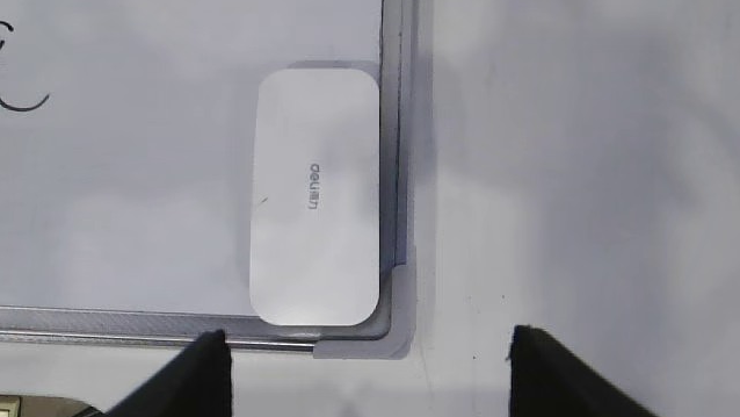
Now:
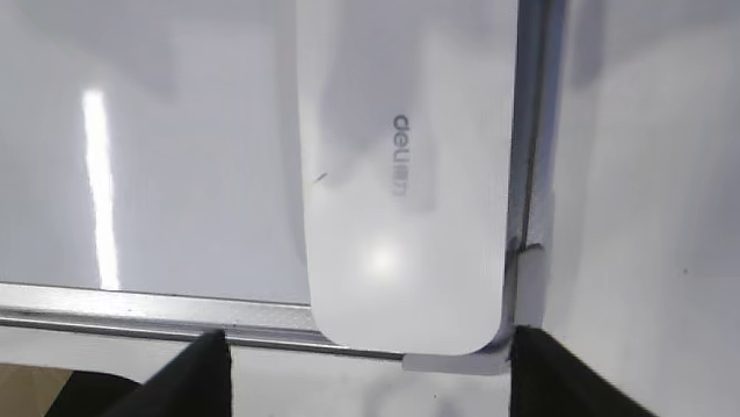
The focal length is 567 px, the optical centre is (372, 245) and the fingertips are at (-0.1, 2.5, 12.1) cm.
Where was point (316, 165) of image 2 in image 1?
[260, 192]
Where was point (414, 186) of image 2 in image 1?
[322, 204]
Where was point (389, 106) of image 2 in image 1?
[306, 159]
